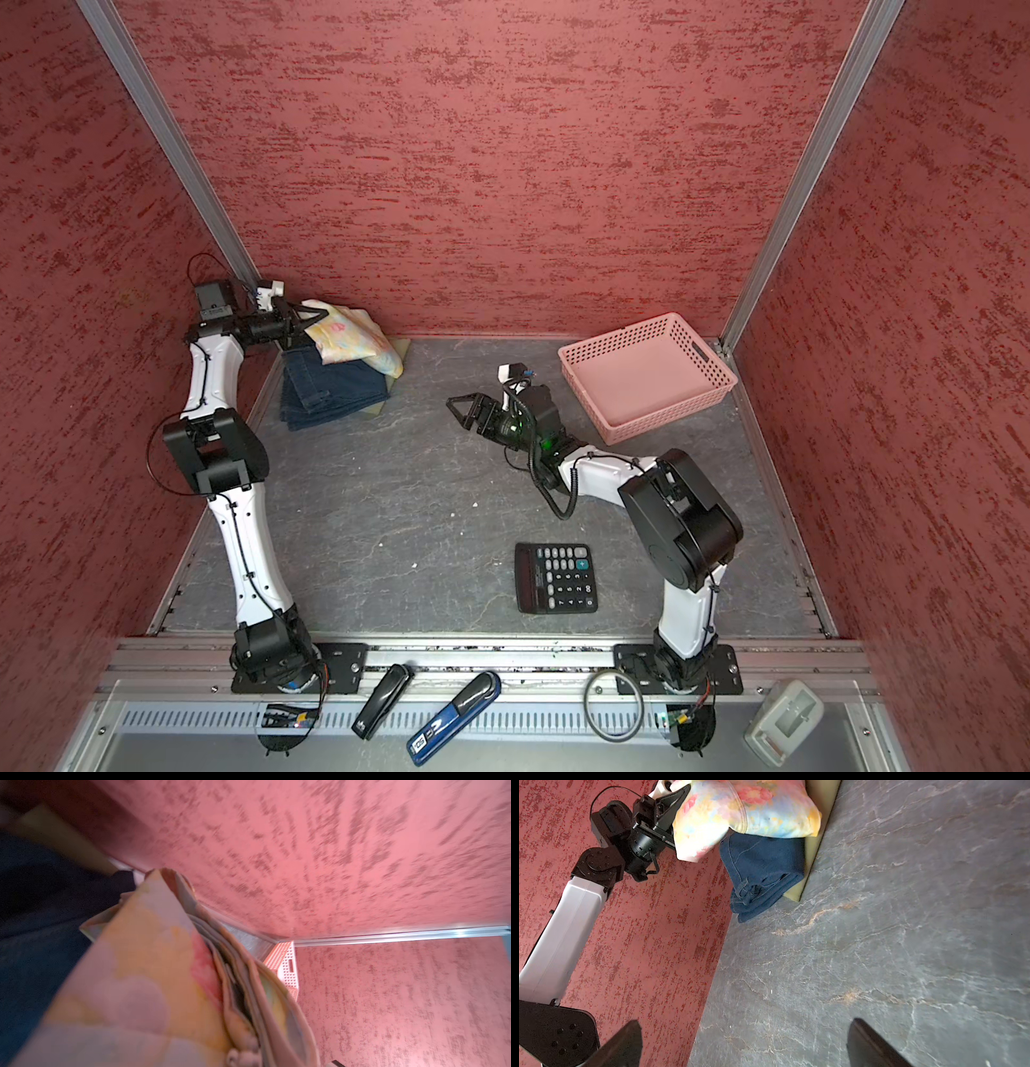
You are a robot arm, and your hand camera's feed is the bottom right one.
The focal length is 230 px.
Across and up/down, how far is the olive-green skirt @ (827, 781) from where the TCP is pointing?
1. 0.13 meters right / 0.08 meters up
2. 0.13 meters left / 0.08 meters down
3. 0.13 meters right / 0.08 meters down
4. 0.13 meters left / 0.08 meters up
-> 1
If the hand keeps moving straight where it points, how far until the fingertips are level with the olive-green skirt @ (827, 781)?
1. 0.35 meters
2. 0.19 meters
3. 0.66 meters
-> 1
